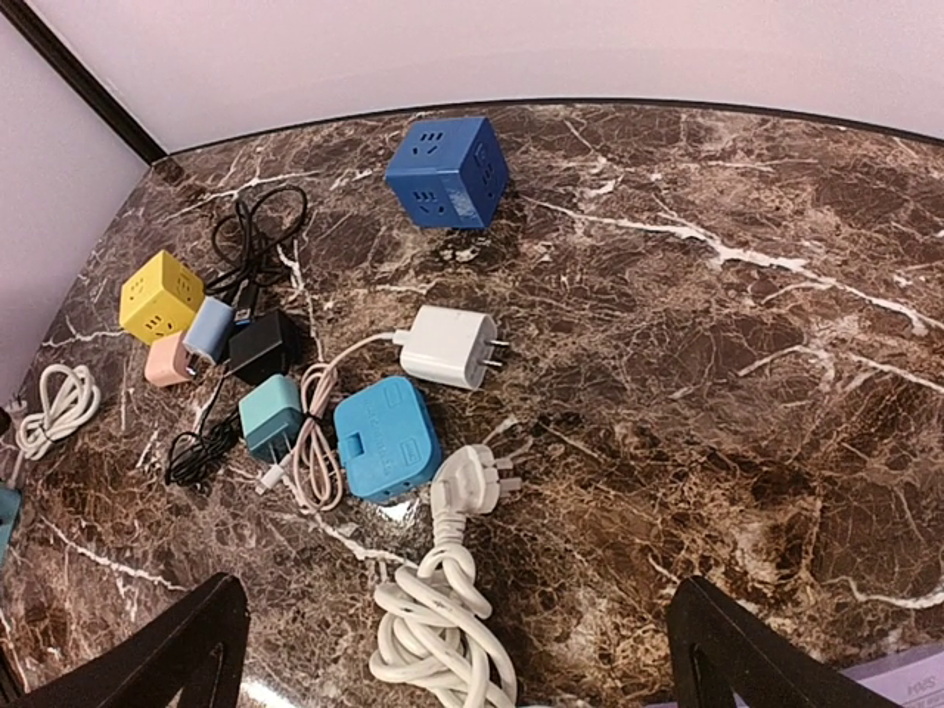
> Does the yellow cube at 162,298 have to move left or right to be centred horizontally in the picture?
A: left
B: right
B
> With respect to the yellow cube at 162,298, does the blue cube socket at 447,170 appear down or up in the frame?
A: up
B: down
A
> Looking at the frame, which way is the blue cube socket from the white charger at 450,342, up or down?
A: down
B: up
B
